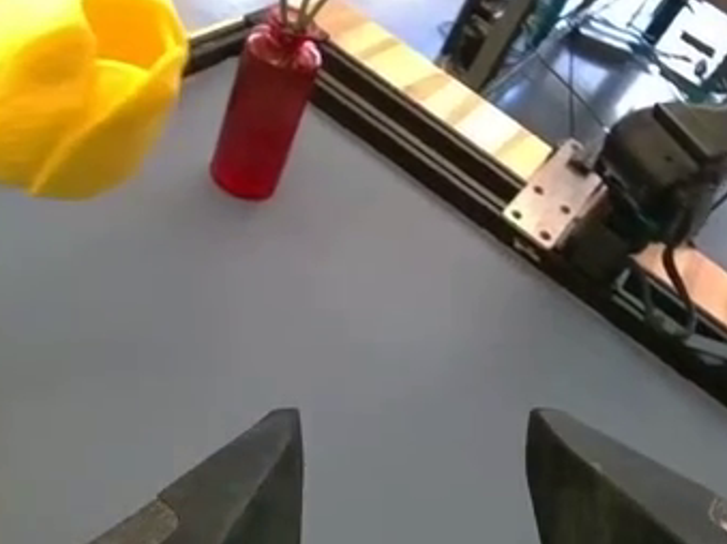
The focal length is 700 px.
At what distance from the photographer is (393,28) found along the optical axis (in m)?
2.63

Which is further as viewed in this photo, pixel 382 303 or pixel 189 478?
pixel 382 303

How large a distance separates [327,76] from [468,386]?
13.01 inches

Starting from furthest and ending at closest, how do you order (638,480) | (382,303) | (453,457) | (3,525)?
1. (382,303)
2. (453,457)
3. (3,525)
4. (638,480)

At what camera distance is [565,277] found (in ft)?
1.94

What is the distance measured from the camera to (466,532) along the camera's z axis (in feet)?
1.32

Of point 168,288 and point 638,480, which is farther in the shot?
point 168,288

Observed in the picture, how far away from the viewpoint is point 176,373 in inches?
15.82

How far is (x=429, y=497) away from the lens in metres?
0.41

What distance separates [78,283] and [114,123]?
349 mm

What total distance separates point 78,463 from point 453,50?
2347 millimetres

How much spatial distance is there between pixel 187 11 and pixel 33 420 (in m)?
2.11

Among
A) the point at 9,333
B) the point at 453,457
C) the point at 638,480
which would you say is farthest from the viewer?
the point at 453,457

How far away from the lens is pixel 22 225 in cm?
43.3

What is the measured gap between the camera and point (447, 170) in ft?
2.05

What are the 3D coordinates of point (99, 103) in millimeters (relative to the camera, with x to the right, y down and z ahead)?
(-37, -23, 97)

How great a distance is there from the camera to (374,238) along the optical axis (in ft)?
1.79

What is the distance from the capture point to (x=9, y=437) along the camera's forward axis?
342mm

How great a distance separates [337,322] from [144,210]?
0.15 m

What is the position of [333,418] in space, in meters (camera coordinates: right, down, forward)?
(-0.019, 0.090, 0.421)

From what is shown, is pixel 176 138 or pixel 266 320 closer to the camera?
pixel 266 320

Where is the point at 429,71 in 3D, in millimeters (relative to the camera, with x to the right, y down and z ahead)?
(70, -211, 753)

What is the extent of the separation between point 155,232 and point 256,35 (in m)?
0.14
